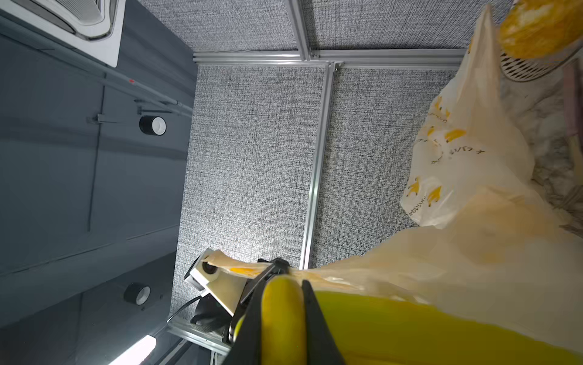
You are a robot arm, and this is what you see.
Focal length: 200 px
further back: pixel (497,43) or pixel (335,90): pixel (335,90)
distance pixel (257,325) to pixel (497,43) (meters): 0.612
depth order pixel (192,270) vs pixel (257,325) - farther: pixel (192,270)
